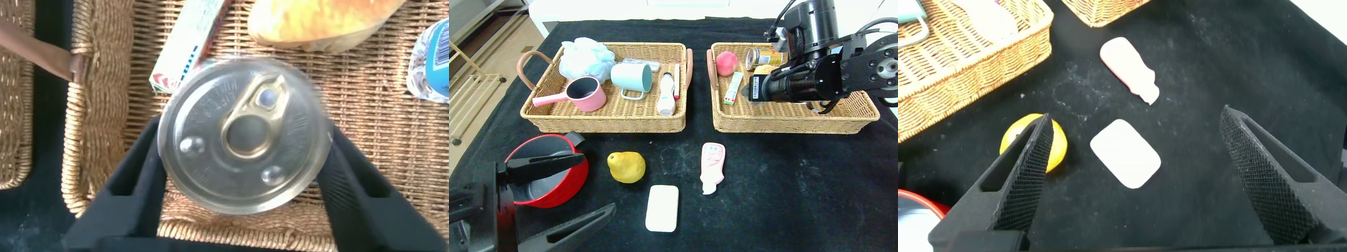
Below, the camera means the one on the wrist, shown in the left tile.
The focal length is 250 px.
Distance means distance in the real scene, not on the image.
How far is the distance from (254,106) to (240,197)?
0.038 meters

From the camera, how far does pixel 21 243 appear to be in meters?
0.210

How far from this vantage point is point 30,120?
0.687ft

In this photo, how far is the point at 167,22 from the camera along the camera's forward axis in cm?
20.6

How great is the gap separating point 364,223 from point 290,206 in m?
0.121

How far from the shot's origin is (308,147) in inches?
3.77

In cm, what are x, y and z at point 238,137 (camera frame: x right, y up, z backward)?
(0.5, -0.4, -9.3)

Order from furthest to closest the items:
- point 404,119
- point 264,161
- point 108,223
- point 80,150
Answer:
1. point 404,119
2. point 80,150
3. point 264,161
4. point 108,223

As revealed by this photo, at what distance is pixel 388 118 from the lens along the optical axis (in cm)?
19.7

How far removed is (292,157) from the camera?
0.316 ft

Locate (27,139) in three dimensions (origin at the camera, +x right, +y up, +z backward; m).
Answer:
(-0.171, -0.011, -0.207)

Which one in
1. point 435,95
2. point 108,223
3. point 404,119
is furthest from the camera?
point 404,119

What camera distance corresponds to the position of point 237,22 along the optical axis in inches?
7.95

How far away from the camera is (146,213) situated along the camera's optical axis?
77mm

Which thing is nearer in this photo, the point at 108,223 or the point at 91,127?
the point at 108,223

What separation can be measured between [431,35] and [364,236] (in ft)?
0.564

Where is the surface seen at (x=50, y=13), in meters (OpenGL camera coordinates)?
(-0.153, 0.100, -0.213)

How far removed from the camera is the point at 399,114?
197mm

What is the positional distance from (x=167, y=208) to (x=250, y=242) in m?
0.063

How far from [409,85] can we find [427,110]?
2.5 centimetres

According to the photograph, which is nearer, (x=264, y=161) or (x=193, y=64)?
(x=264, y=161)

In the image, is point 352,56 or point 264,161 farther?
point 352,56

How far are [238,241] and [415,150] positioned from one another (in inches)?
6.46
